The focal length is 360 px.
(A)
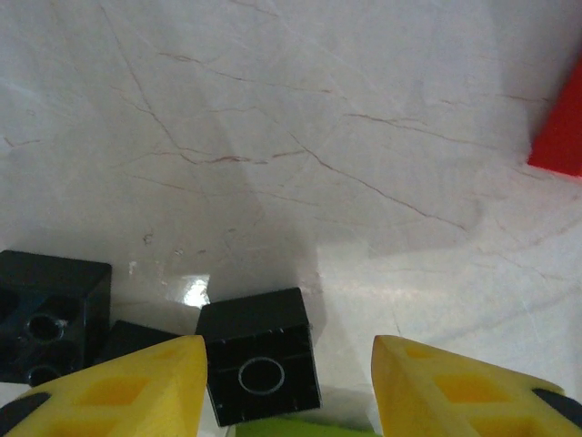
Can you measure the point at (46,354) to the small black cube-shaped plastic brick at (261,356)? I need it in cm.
about 6.0 cm

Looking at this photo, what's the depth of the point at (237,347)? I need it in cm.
about 10.0 cm

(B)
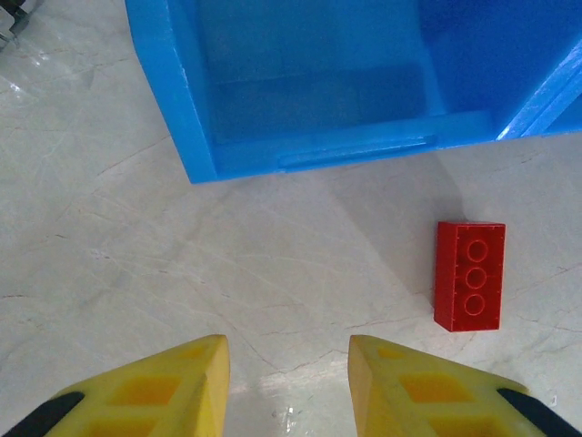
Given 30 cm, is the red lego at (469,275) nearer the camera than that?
yes

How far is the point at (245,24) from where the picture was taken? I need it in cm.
about 20.0 cm

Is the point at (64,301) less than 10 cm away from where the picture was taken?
no

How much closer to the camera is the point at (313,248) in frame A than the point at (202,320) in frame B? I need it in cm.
9.8 cm

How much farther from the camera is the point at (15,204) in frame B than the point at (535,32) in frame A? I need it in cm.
9.6 cm

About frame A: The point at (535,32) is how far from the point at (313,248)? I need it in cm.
about 8.9 cm

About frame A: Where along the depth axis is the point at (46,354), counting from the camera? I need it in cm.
about 9.9 cm

